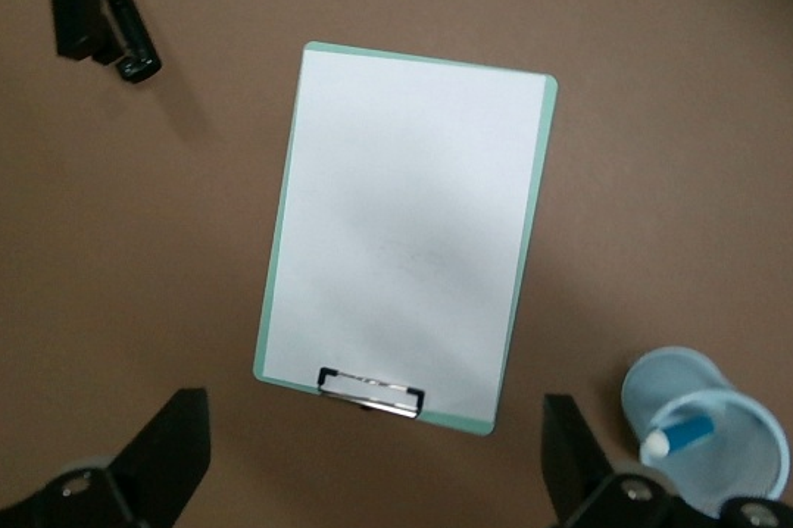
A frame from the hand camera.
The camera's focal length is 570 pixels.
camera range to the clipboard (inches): 19.2
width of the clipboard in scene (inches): 8.6
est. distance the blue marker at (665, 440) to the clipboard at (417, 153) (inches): 11.1
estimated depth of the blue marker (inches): 14.1
